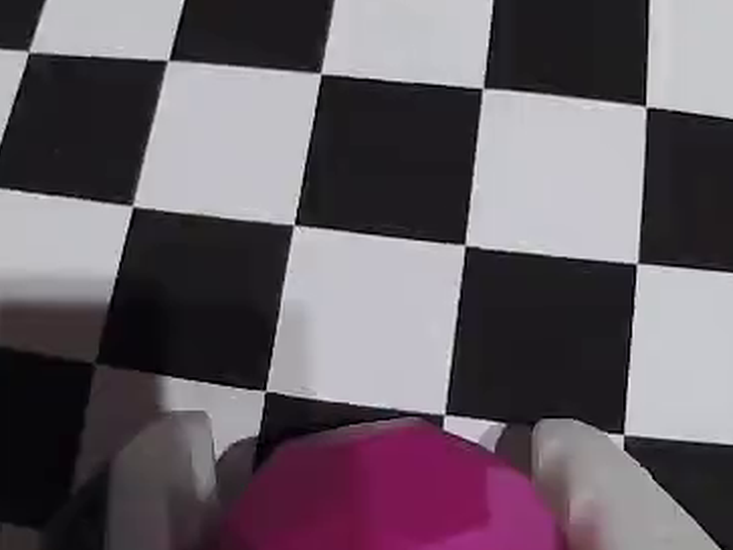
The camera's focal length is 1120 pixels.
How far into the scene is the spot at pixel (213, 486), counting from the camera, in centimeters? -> 11.5
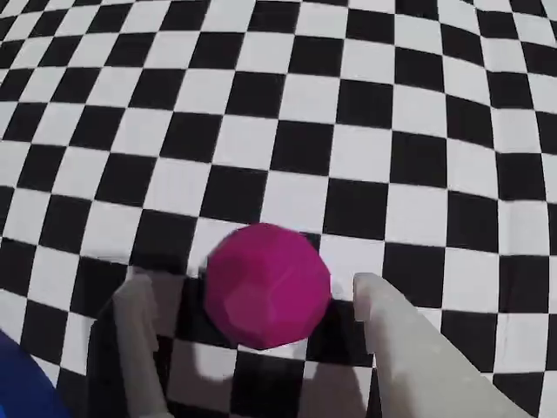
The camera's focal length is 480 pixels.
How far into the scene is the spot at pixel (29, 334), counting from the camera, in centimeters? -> 13.4
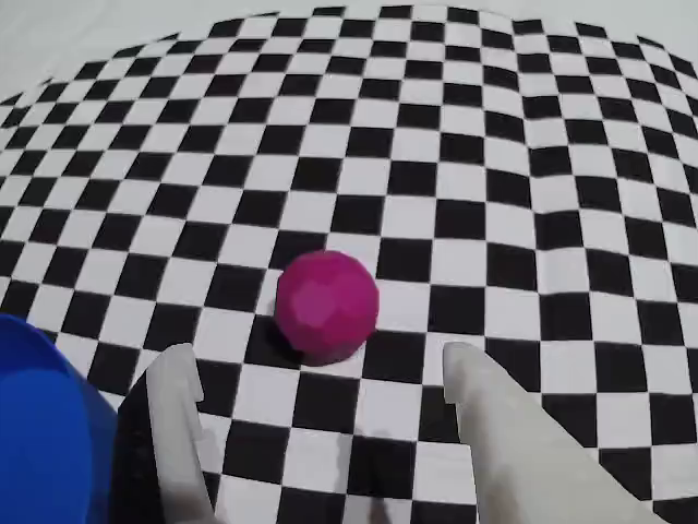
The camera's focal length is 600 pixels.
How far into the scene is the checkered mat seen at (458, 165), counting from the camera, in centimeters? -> 25.1
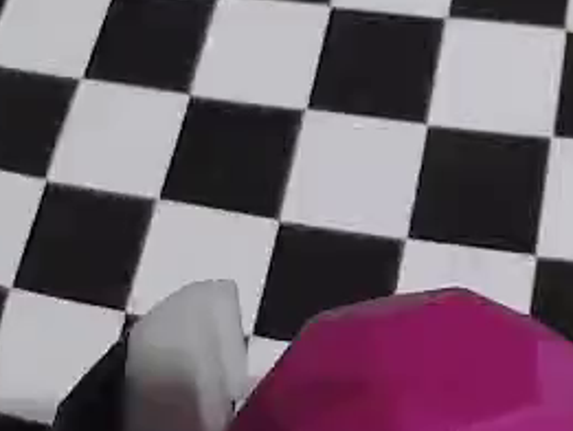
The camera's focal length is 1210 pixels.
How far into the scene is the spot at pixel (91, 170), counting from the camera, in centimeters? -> 19.7
